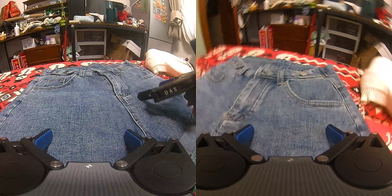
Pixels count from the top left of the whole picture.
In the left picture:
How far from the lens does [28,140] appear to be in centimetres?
8.3

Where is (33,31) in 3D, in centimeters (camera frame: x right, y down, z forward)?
(-76.4, -83.8, 102.0)

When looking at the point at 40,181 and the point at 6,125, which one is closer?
the point at 40,181

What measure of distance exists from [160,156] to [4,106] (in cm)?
29.8

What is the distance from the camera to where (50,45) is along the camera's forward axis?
3.911ft

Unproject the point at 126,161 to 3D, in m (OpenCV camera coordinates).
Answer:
(0.019, 0.041, 0.063)

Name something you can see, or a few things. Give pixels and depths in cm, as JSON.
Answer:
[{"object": "jeans", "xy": [83, 105], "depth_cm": 20.0}]

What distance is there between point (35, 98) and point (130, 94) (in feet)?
0.668

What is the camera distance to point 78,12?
1.012 m

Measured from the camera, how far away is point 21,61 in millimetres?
1289

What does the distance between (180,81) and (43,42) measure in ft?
5.182

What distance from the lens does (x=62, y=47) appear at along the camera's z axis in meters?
1.260

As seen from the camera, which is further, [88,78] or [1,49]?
[1,49]

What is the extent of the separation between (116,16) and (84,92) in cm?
132.8

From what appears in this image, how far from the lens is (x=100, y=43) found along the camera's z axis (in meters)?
1.523

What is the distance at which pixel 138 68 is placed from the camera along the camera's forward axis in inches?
15.03

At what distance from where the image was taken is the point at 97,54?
5.295 ft

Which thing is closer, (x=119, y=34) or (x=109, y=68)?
(x=109, y=68)
